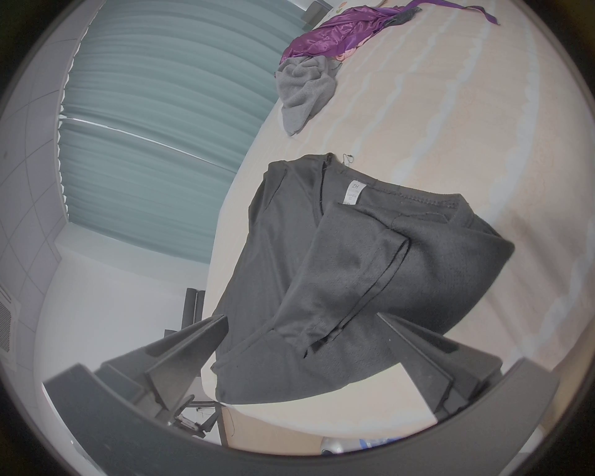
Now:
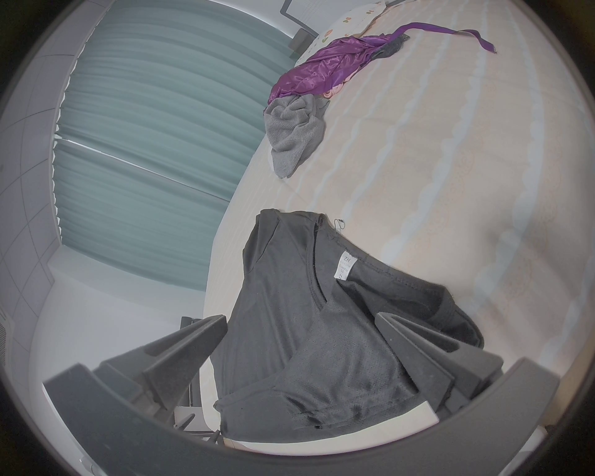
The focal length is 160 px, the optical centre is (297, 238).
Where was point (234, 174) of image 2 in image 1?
[243, 145]
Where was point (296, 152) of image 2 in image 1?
[307, 105]
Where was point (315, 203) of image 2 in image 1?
[324, 147]
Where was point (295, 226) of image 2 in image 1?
[303, 170]
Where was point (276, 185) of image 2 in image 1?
[286, 142]
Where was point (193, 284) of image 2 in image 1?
[199, 256]
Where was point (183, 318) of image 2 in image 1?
[188, 289]
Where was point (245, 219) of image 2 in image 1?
[253, 180]
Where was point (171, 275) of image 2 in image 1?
[178, 247]
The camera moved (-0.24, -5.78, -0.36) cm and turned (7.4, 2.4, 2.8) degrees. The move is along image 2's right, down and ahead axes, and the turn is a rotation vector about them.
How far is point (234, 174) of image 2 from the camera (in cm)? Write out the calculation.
In image 1: (243, 145)
Lens distortion: too large to triangulate
Depth by eye ~ 147.3 cm
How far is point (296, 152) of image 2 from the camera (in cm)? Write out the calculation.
In image 1: (307, 105)
Lens distortion: too large to triangulate
Depth by eye ~ 31.5 cm
